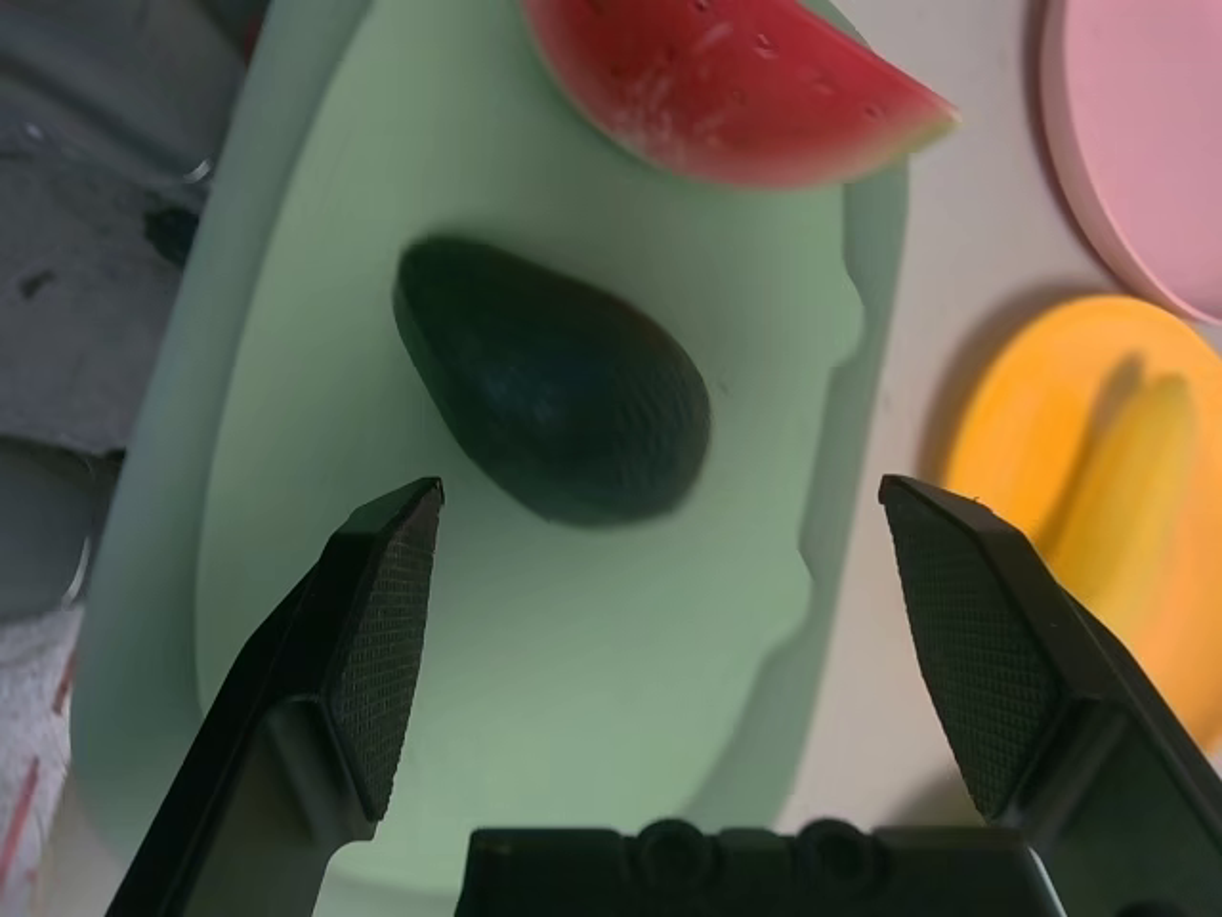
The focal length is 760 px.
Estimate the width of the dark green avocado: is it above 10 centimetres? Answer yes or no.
No
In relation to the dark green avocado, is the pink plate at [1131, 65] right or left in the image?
Right
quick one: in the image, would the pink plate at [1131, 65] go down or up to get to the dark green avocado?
Down
